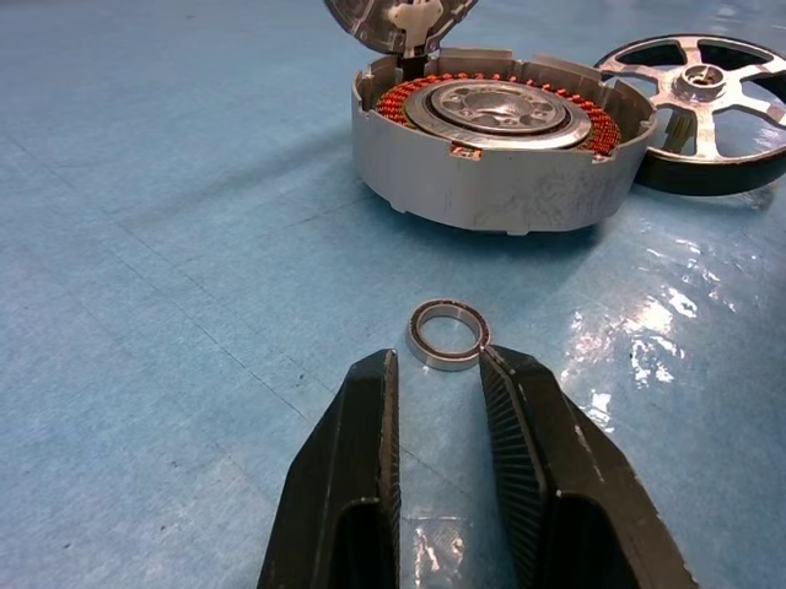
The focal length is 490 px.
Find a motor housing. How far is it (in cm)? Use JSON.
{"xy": [493, 173], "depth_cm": 12.5}
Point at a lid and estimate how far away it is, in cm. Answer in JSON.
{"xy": [706, 106], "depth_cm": 18.0}
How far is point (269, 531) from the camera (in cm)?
8.7
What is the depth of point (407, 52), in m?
0.175
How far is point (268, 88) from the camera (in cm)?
23.4
